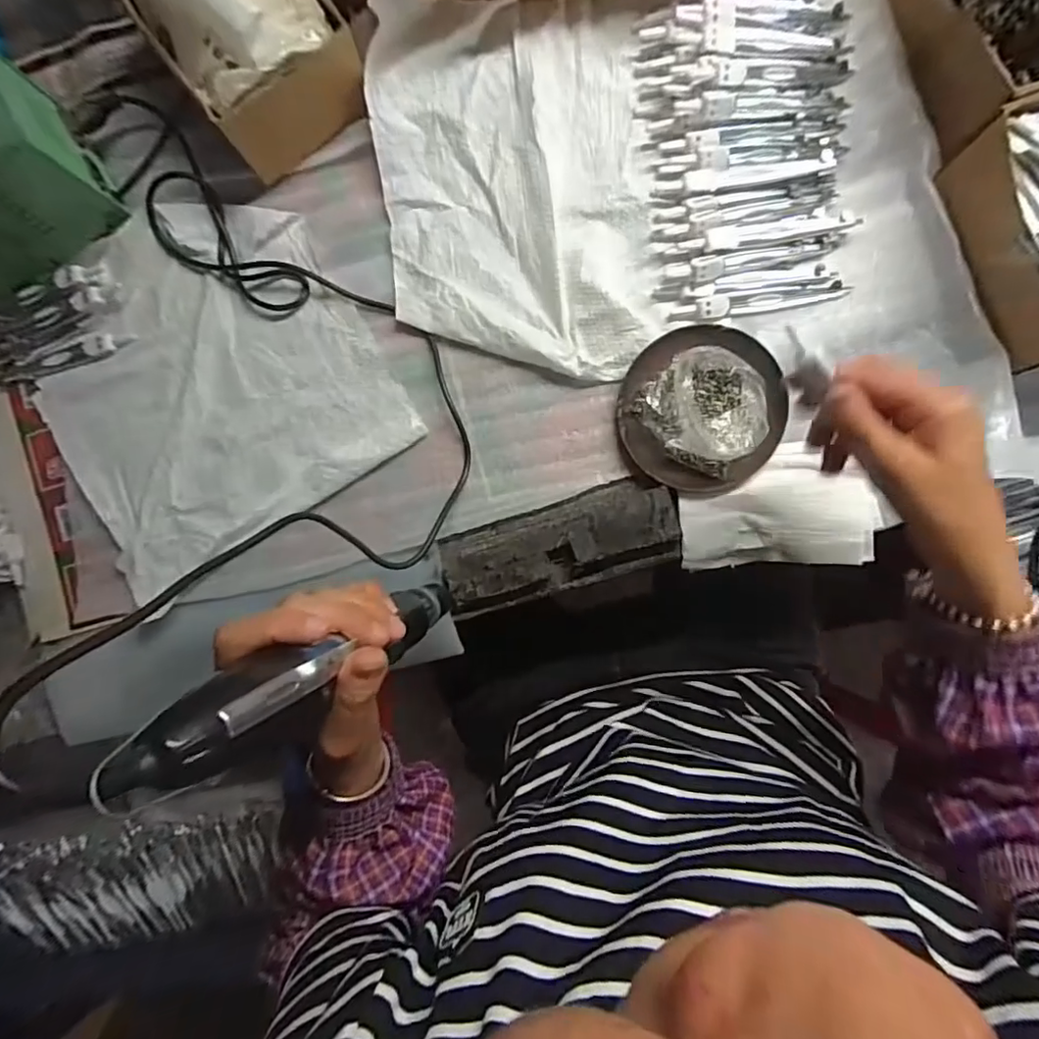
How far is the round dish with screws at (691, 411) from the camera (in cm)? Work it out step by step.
Edge pixels: (615, 411), (788, 411)
Actual size across the line of sight ≈ 12.5 cm
Apparent size = 788 - 615 = 173 px
Focal length ≈ 580 px
Depth = focal length · actual size / apparent size = 580 · 12.5 / 173 = 41.9 cm
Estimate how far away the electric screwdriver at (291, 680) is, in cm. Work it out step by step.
Edge pixels: (91, 777), (428, 633)
Actual size across the line of sight ≈ 18.1 cm
Apparent size = √((428 - 91)² + (777 - 633)²) = 366 px
Depth = focal length · actual size / apparent size = 580 · 18.1 / 366 = 28.7 cm
